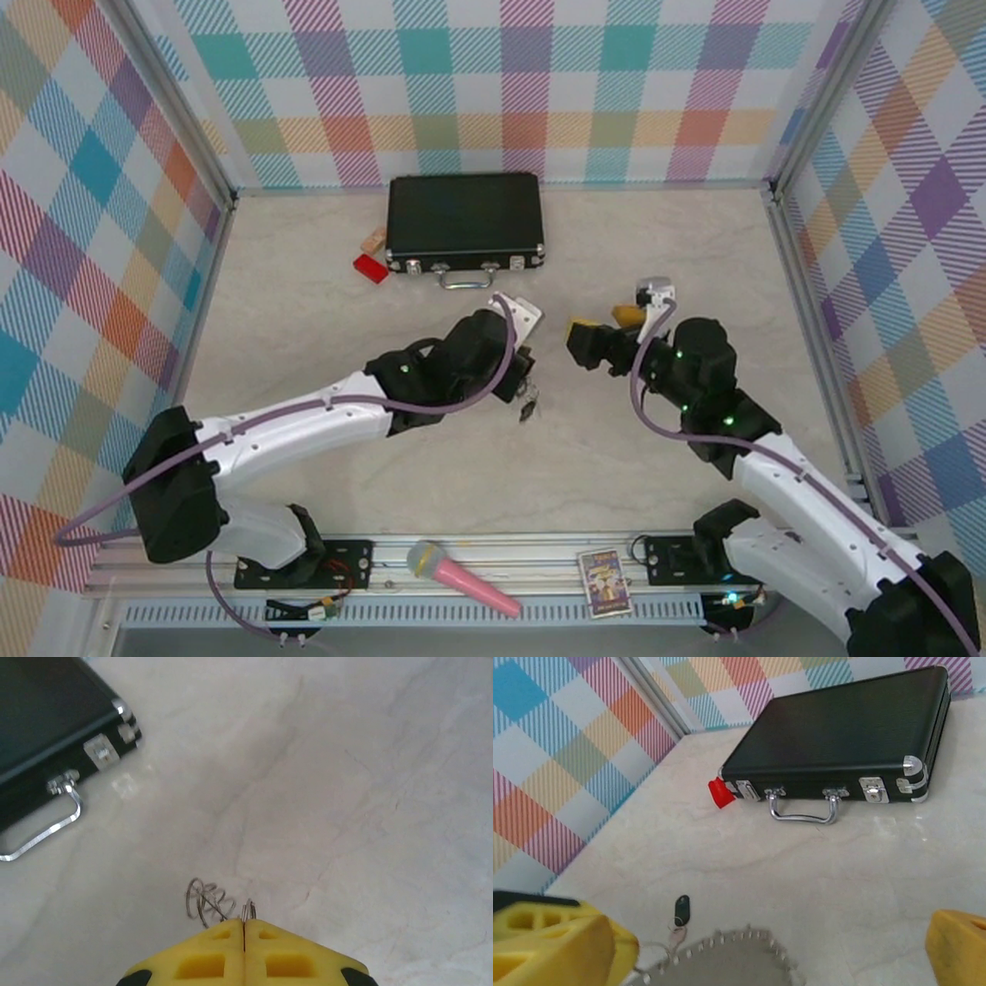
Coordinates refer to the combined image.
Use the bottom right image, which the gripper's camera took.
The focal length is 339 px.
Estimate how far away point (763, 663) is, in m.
0.65
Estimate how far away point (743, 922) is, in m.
0.39
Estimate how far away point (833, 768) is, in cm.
40.1
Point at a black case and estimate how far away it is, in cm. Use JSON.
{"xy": [845, 734], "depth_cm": 43.4}
